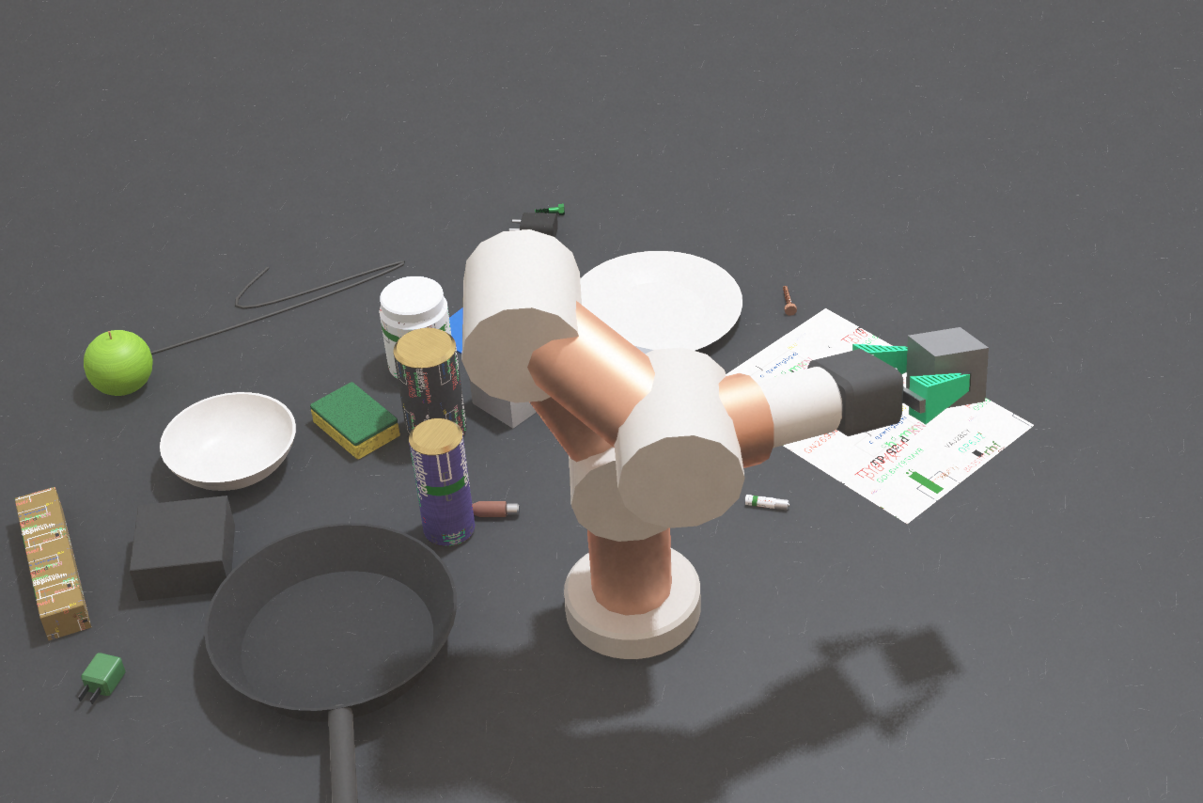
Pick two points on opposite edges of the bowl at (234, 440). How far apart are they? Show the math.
Physical size ≈ 14.4 cm
Edges: (161, 456), (295, 427)
Size in the image = √((295 − 161)² + (456 − 427)²) = 137 px
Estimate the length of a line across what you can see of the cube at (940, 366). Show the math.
Physical size ≈ 6.9 cm
Edges: (907, 365), (987, 369)
Size in the image = √((987 − 907)² + (369 − 365)²) = 80 px
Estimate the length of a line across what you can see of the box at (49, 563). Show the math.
Physical size ≈ 4.3 cm
Edges: (30, 568), (73, 558)
Size in the image = √((73 − 30)² + (568 − 558)²) = 44 px
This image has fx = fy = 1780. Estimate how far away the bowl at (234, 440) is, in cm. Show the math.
Distance from the camera = focal length × physical size ÷ size in the image = 1780 × 14.4 ÷ 137 = 187.1 cm
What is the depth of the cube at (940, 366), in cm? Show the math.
Distance from the camera = focal length × physical size ÷ size in the image = 1780 × 6.9 ÷ 80 = 153.5 cm
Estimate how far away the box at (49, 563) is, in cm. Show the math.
Distance from the camera = focal length × physical size ÷ size in the image = 1780 × 4.3 ÷ 44 = 174.0 cm
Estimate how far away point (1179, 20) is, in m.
2.546
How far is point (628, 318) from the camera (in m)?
2.078
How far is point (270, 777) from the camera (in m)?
1.602
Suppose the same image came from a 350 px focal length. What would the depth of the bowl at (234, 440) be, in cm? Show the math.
Distance from the camera = focal length × physical size ÷ size in the image = 350 × 14.4 ÷ 137 = 36.8 cm
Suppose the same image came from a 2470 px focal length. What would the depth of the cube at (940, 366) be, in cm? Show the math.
Distance from the camera = focal length × physical size ÷ size in the image = 2470 × 6.9 ÷ 80 = 213.0 cm
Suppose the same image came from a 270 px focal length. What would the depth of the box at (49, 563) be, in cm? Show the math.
Distance from the camera = focal length × physical size ÷ size in the image = 270 × 4.3 ÷ 44 = 26.4 cm
